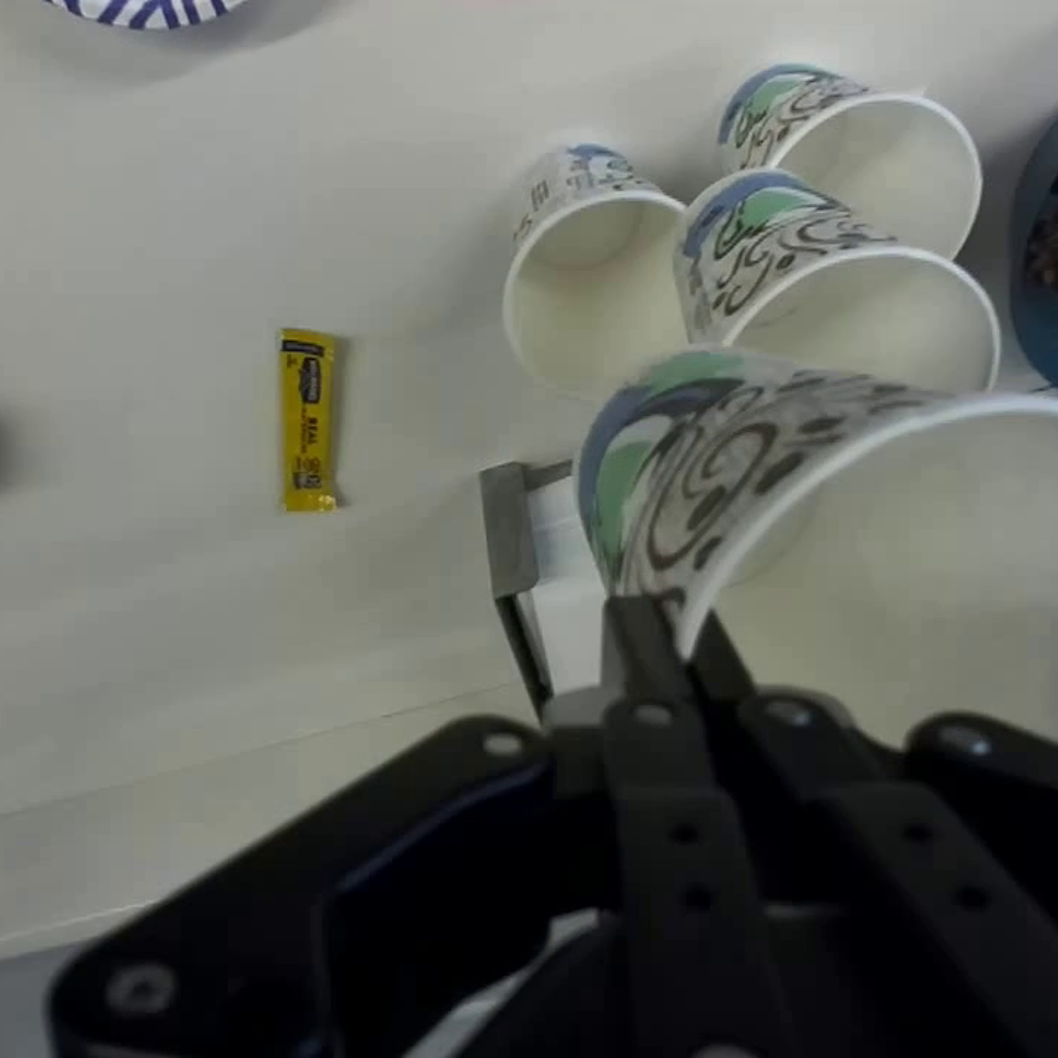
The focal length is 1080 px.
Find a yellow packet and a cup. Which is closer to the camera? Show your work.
Yellow packet: pixel (303, 343), depth: about 54.5 cm
Cup: pixel (877, 144), depth: about 42.7 cm
Compare the depths: 42.7 < 54.5
Closer to the camera: cup
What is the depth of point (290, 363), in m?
0.552
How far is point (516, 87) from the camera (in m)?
0.479
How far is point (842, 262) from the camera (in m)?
0.304
